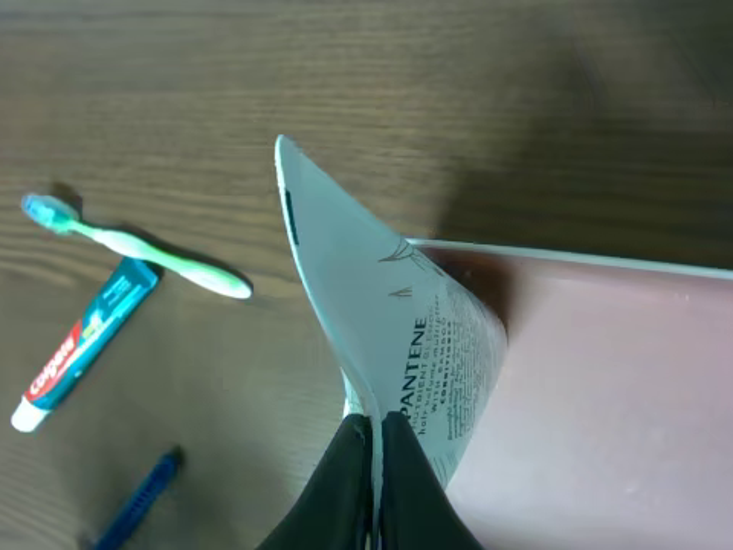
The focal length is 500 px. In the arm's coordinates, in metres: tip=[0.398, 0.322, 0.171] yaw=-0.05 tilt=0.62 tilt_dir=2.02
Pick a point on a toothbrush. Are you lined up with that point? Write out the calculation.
Toothbrush: pixel (48, 211)
Where the gripper would land if it went straight down: (408, 427)
Offset right in the image ≈ -0.290 m
Offset up in the image ≈ 0.102 m
Image right, in the arm's axes = (cos(yaw), sin(yaw)) = (cos(-0.05), sin(-0.05)) = (0.999, -0.050)
Image up, in the arm's axes = (-sin(yaw), cos(yaw)) = (0.050, 0.999)
Move = offset right × image right + offset up × image up = -0.290 × (0.999, -0.050) + 0.102 × (0.050, 0.999) = (-0.285, 0.116) m
Target = tip + move = (0.398, 0.322) + (-0.285, 0.116) = (0.113, 0.438) m
Length of the move = √((-0.285)² + 0.116²) = 0.308 m
Lined up (within 0.02 m)? 0.308 ≥ 0.02, so no
